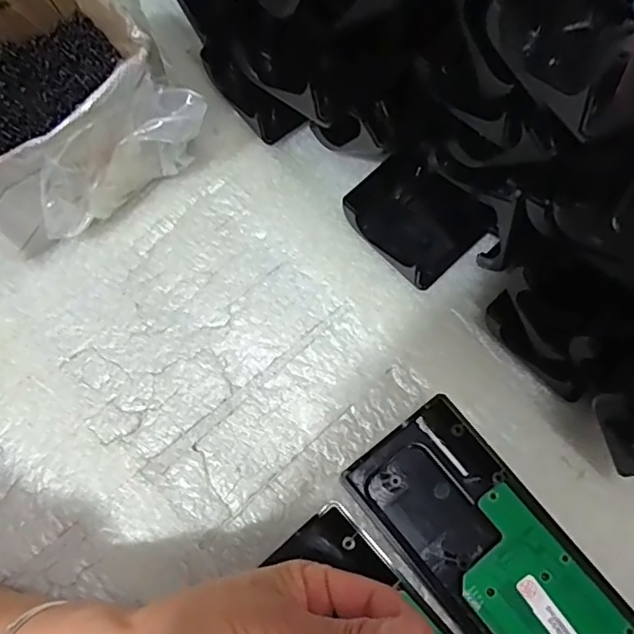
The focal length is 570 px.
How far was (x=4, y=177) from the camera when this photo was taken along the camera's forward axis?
27.3 cm

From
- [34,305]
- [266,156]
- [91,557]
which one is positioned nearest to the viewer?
[91,557]

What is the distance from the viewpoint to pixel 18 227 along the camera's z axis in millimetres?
306

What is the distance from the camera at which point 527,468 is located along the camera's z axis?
0.986 feet

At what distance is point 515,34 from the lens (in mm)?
249

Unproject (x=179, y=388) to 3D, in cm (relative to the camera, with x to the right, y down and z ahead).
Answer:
(-7.6, 4.0, 30.7)

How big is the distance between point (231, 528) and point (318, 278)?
14.9cm

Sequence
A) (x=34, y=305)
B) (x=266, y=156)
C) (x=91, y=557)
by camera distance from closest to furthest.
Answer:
(x=91, y=557)
(x=34, y=305)
(x=266, y=156)

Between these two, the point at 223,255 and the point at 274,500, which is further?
the point at 223,255

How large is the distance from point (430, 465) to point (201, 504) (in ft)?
0.405

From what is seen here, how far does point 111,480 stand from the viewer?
28.9 cm

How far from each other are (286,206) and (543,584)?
0.817ft

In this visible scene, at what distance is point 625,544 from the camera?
0.955 ft

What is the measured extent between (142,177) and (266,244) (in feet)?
0.265

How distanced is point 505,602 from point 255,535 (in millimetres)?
129

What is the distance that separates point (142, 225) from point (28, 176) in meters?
0.073

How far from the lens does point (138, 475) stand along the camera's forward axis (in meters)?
0.291

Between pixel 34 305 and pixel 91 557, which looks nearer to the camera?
pixel 91 557

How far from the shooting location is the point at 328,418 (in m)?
0.307

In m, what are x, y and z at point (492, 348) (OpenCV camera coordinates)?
(0.099, 0.019, 0.328)

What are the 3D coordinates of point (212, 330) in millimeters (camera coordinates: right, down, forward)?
(-60, 8, 321)

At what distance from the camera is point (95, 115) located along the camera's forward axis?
281mm

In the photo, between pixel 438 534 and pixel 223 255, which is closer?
pixel 438 534
